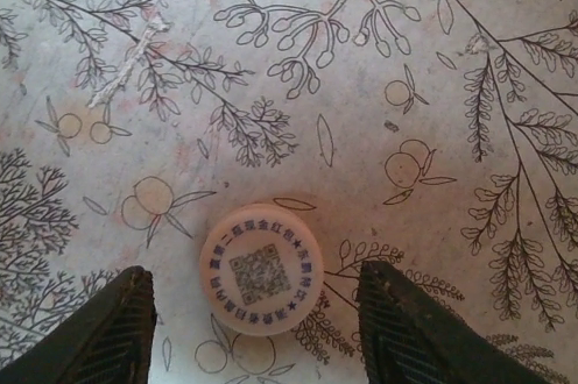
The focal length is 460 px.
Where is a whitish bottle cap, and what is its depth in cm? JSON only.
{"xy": [261, 270], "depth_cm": 10.5}
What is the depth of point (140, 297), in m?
0.085
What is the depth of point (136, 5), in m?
0.126
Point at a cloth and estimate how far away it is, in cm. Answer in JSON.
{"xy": [223, 26], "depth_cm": 12.5}
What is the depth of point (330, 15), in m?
0.124
